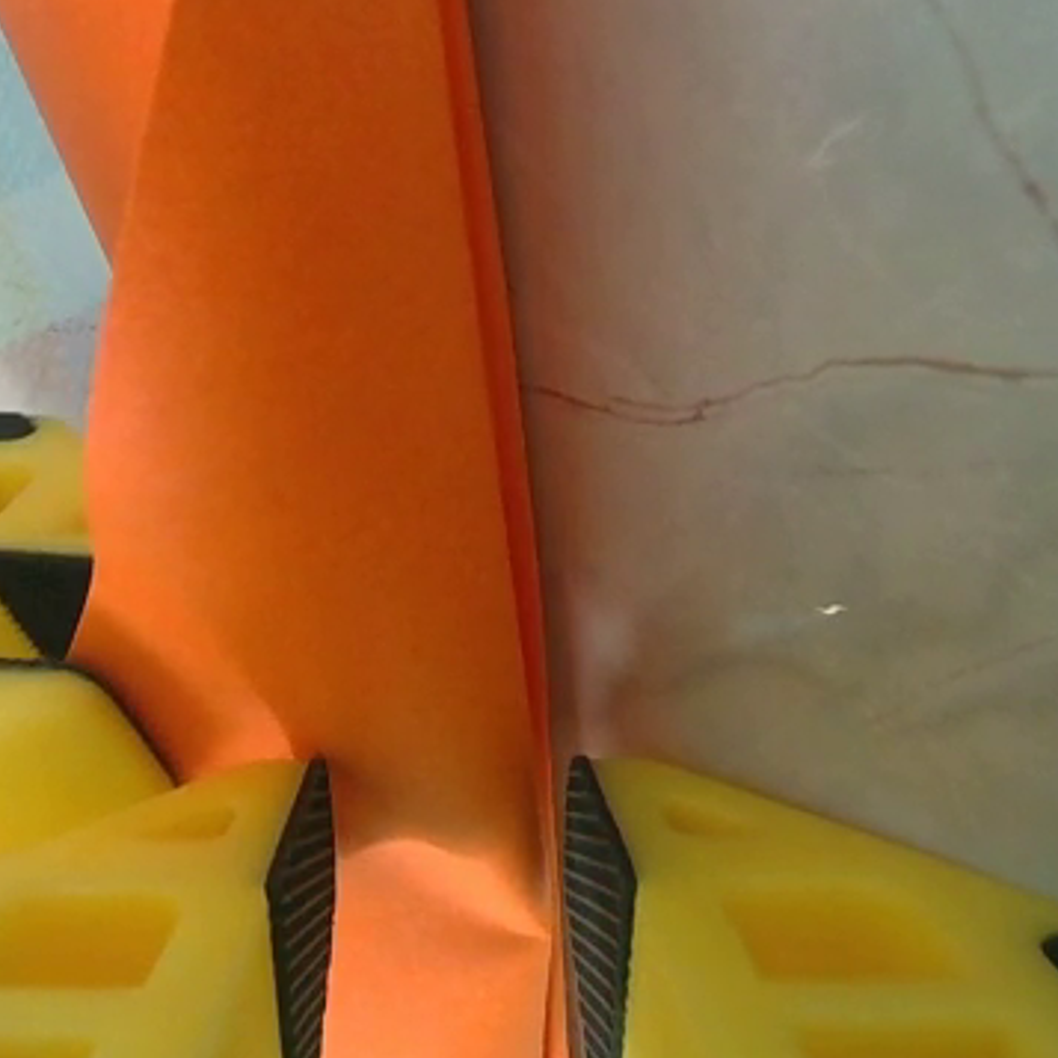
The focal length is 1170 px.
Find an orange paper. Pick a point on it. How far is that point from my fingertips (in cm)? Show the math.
Where the fingertips would meet: at (449, 816), depth ≈ 9.3 cm
Orange paper: at (330, 271), depth ≈ 7.7 cm
Ahead = object depth - fingertip depth = 7.7 - 9.3 = -1.6 cm
Right of the fingertips ≈ -0.8 cm
Down from the fingertips ≈ -4.2 cm
Distance = √(ahead² + right² + down²) = √((-1.6)² + (-0.8)² + (-4.2)²) = 4.6 cm
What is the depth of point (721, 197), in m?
0.06
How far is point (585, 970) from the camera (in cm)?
8.6
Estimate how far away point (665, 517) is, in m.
0.08
